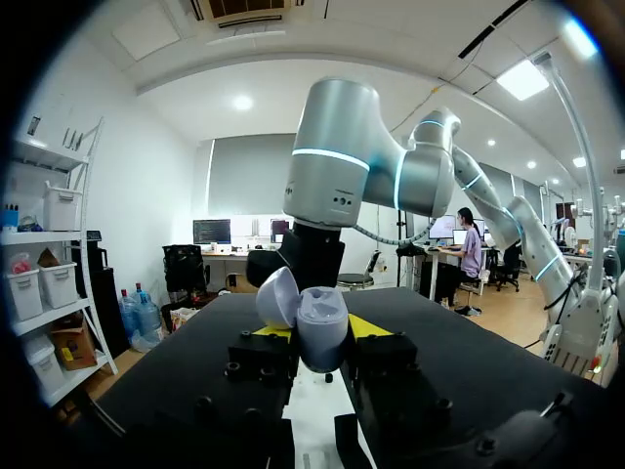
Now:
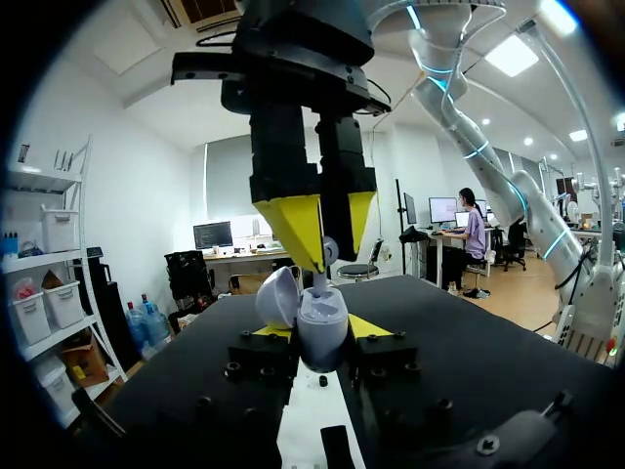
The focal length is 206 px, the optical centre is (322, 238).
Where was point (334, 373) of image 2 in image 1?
[337, 371]
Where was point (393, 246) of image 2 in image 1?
[389, 259]
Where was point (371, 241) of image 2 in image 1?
[369, 252]
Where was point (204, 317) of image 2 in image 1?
[204, 313]
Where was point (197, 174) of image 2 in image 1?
[201, 169]
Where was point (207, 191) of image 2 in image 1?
[210, 186]
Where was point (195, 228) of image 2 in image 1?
[195, 222]
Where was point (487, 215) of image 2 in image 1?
[484, 235]
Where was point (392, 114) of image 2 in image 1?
[399, 128]
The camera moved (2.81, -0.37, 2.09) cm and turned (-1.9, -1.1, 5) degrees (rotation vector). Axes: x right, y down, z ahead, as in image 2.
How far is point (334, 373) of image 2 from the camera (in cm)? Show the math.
In image 1: (337, 371)
Lens distortion: too large to triangulate
Depth by eye ≈ 23.5 cm
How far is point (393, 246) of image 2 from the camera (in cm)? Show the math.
In image 1: (389, 259)
Lens distortion: small
Without the rotation = (389, 259) rotated by (1.9, 1.1, -5) degrees = (395, 246)
Shift in x = 395 - 393 = 2 px, too small to triangulate
Depth by eye ≈ 295.6 cm
